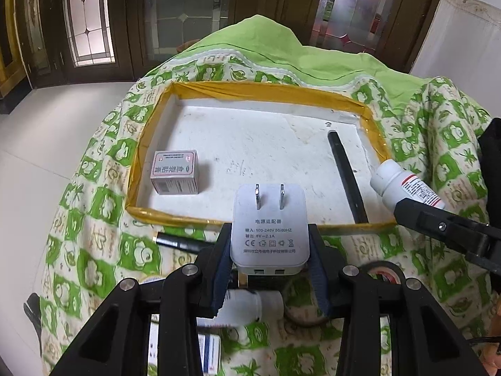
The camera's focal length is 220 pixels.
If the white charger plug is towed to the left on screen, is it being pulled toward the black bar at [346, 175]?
no
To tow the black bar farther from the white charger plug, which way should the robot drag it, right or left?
right
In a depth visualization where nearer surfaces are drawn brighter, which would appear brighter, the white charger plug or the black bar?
the white charger plug
